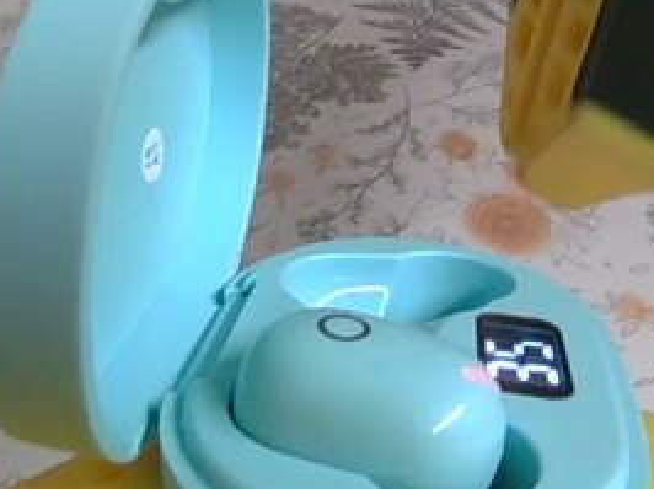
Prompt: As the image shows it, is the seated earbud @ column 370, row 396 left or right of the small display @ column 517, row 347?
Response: left

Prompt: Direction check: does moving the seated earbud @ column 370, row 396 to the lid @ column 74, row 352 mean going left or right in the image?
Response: left

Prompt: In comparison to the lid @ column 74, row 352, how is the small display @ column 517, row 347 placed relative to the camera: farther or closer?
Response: farther

